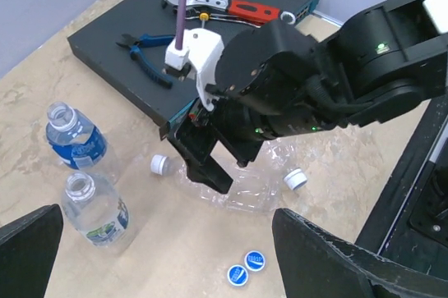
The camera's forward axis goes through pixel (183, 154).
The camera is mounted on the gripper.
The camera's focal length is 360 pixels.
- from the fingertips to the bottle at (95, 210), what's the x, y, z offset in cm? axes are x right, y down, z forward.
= (-9.2, 3.9, 25.1)
